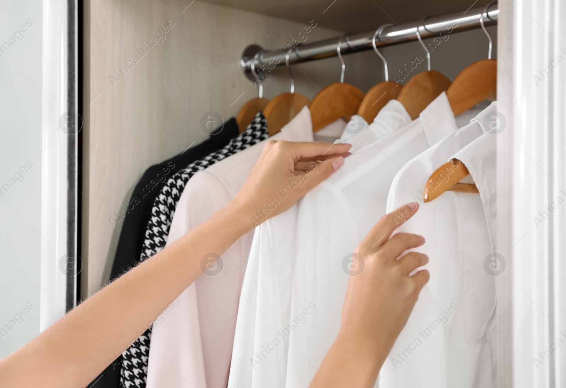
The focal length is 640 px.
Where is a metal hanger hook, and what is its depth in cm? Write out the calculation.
Pixel: (377, 51)
Edges: (378, 28), (386, 81)
Span in the image = √((386 - 378)² + (81 - 28)²) = 54 px
Physical span ≈ 7.5 cm
Distance = focal length × physical span / span in the image = 640 × 7.5 / 54 = 88.9 cm
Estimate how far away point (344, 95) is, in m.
0.962
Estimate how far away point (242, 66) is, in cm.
107.8
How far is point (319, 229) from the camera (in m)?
0.702
